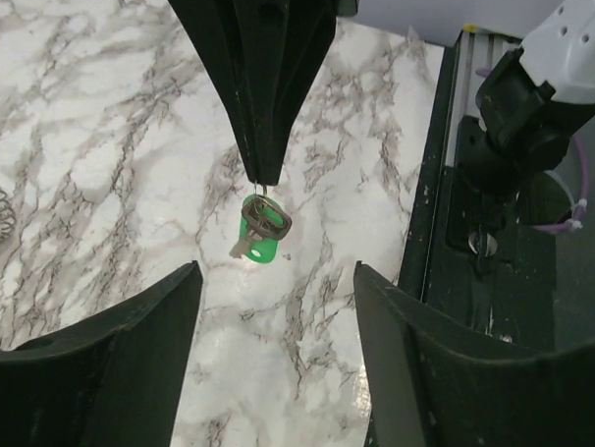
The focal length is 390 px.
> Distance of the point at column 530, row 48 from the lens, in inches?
Around 12.4 inches.
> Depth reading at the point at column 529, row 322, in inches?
Around 14.2 inches.
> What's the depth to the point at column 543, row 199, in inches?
Around 17.4 inches.
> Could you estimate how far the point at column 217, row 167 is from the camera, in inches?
Around 16.5 inches.
